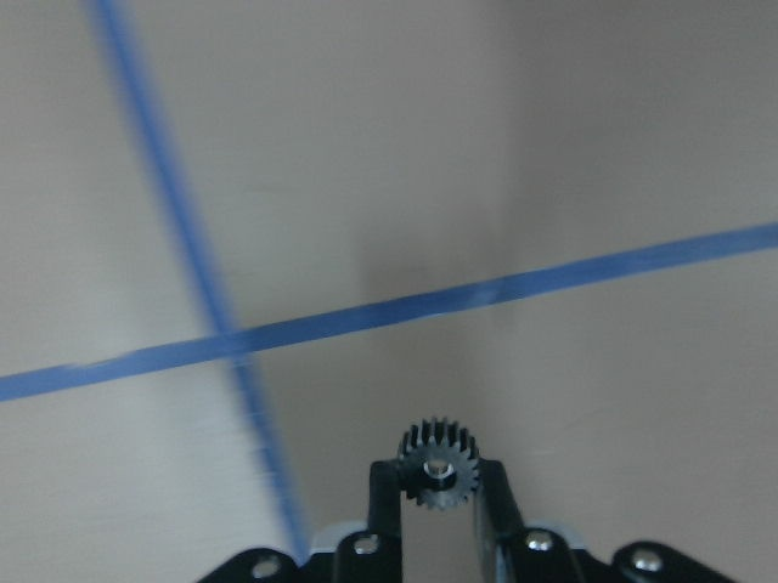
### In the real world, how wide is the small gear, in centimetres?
The small gear: about 2.0 centimetres.

